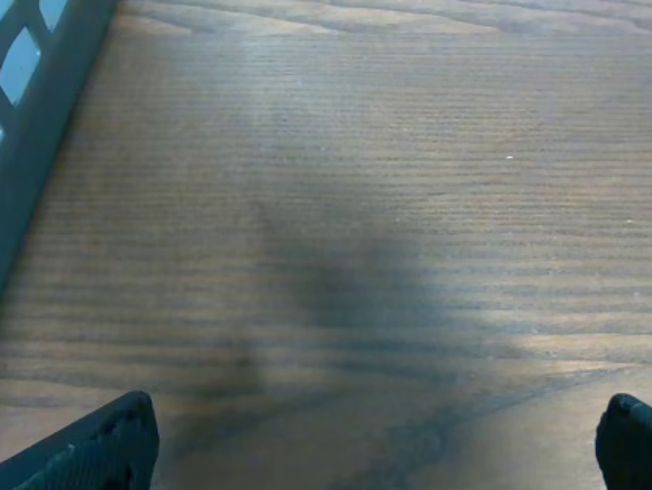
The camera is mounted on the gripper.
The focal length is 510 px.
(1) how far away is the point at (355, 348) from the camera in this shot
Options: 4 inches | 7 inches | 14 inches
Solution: 7 inches
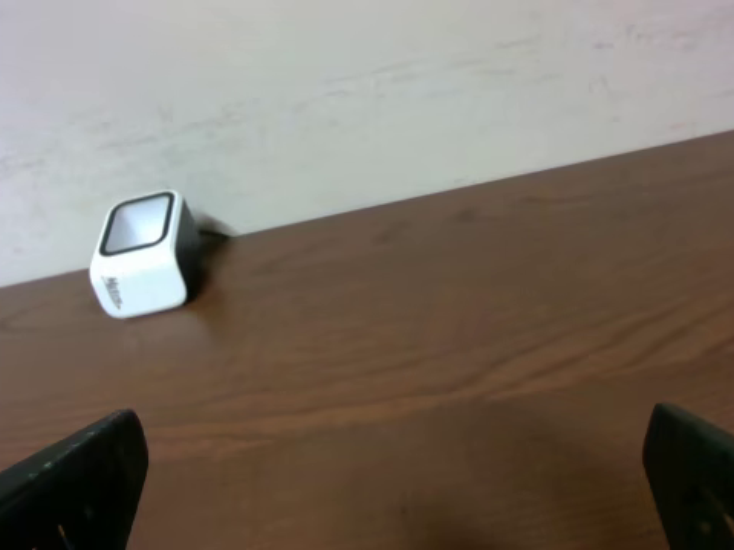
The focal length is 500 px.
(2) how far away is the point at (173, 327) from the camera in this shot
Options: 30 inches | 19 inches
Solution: 19 inches
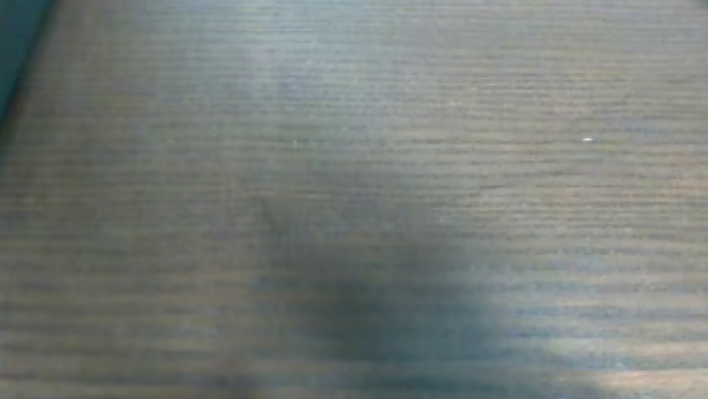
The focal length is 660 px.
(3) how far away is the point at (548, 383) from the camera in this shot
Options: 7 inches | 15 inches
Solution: 7 inches
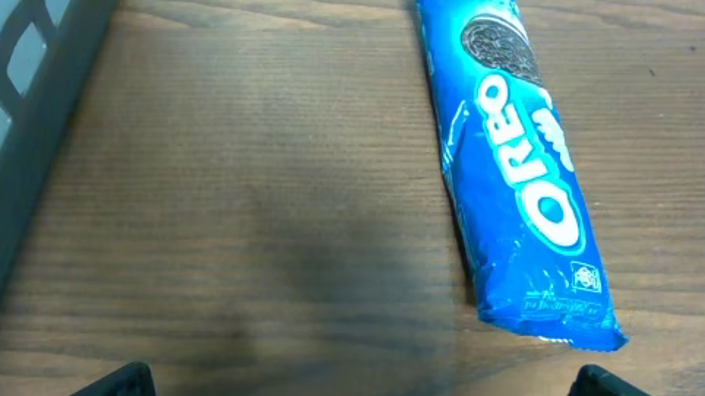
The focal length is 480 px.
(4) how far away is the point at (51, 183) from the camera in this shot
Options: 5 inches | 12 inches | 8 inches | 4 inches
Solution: 8 inches
